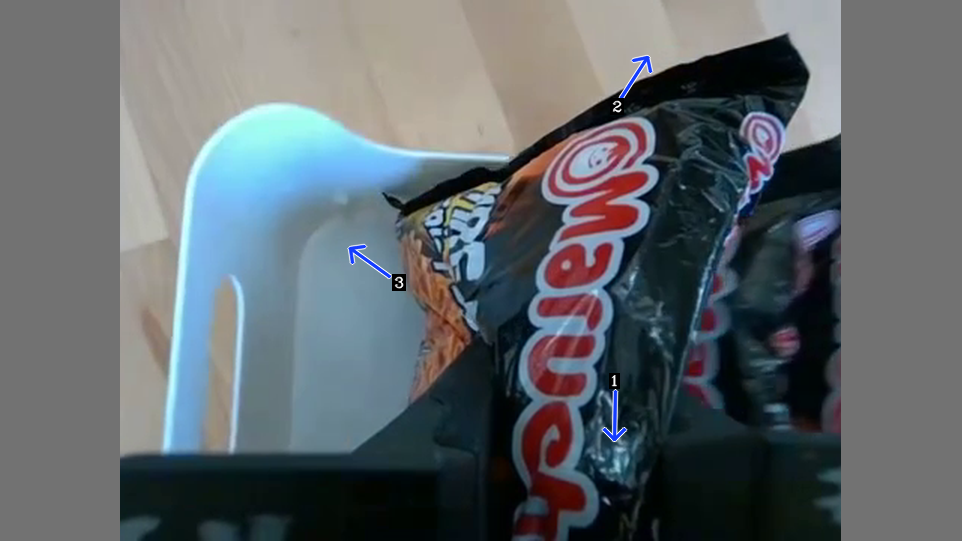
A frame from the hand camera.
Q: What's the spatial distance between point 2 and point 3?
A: roughly 15.4 cm
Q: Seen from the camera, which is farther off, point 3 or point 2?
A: That's point 2.
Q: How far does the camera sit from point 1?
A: Approximately 6.3 cm.
